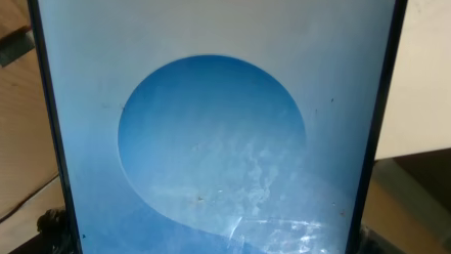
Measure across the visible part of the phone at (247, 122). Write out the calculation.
Real span ≈ 6.9 cm
Opposite edges: (51, 122), (379, 122)
Span in the image = 379 - 51 = 328 px
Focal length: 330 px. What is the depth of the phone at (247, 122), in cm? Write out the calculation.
Distance from the camera = focal length × real span / span in the image = 330 × 6.9 / 328 = 6.9 cm
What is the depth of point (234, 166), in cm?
7.4
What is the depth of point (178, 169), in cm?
7.3
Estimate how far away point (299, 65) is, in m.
0.065
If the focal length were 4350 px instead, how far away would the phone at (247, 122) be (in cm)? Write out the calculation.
Distance from the camera = focal length × real span / span in the image = 4350 × 6.9 / 328 = 91.5 cm
